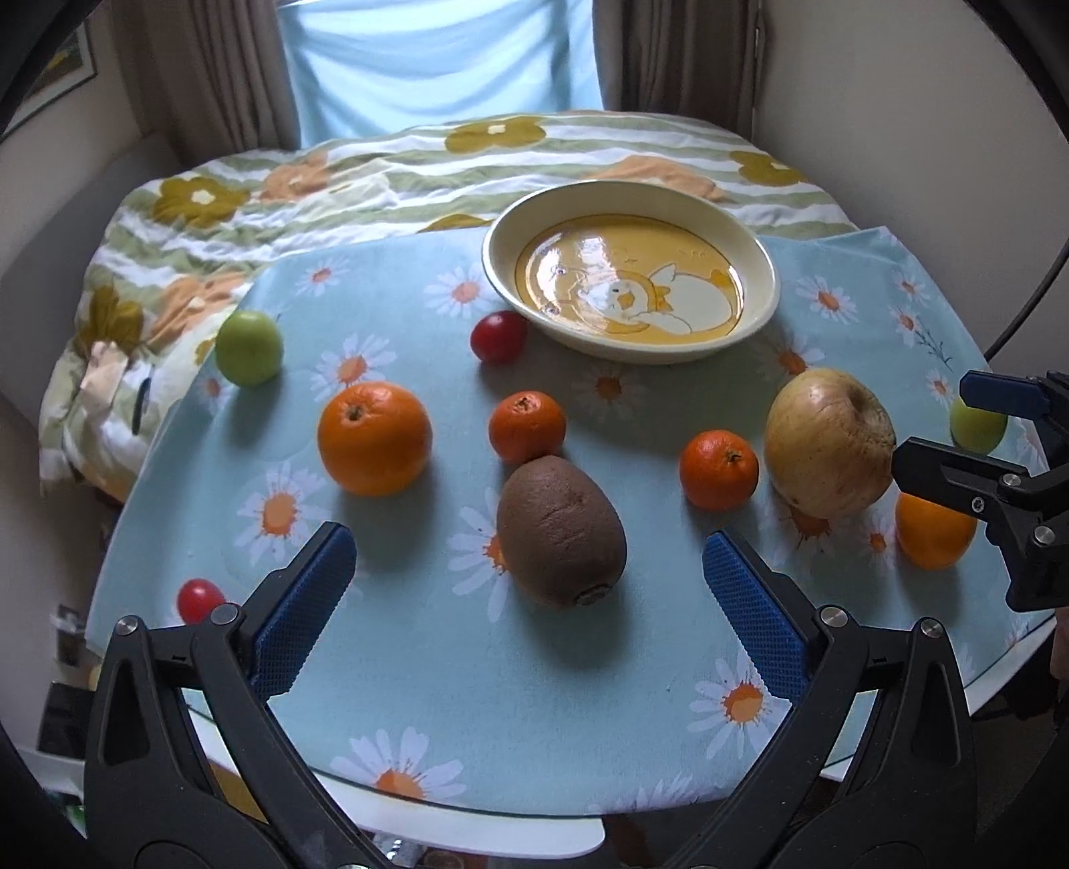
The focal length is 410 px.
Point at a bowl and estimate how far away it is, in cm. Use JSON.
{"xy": [629, 279], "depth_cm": 27.0}
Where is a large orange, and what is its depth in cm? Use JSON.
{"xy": [375, 438], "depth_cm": 17.1}
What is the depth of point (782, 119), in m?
0.893
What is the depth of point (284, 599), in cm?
7.0
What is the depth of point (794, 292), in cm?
26.9
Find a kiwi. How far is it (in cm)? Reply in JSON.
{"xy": [560, 532], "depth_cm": 14.8}
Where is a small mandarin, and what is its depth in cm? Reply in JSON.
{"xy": [526, 426], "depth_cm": 18.3}
